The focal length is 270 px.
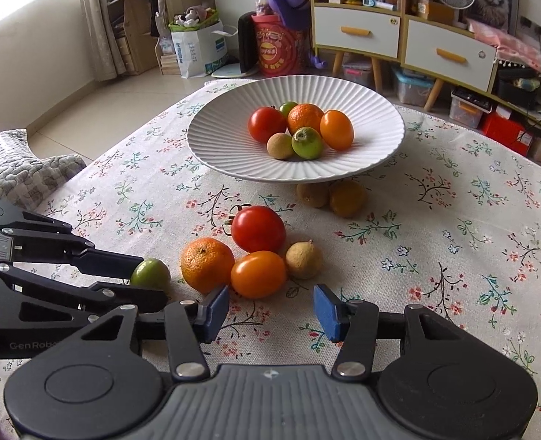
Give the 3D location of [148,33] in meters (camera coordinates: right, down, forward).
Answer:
(-0.917, -1.415, 1.554)

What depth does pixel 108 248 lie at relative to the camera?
214 mm

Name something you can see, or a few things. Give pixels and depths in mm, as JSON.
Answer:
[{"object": "orange tomato", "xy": [258, 274], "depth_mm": 159}]

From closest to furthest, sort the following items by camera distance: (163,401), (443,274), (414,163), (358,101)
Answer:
(163,401) → (443,274) → (414,163) → (358,101)

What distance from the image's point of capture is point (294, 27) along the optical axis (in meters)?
1.023

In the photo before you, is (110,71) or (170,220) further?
(110,71)

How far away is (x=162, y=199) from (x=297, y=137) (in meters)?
0.139

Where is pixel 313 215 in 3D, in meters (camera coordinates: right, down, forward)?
(0.034, -0.004, 0.215)

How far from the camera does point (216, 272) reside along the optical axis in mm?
163

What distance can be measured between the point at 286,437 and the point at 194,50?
163.4 cm

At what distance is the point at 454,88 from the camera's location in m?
0.825

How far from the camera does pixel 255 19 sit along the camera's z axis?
105.6cm

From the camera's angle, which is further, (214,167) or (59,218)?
(59,218)

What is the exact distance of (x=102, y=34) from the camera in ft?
4.541

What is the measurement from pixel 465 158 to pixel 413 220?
13.9 centimetres

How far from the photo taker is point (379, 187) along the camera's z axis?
0.734ft

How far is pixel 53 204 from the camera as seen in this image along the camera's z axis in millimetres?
271

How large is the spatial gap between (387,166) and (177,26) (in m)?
1.511
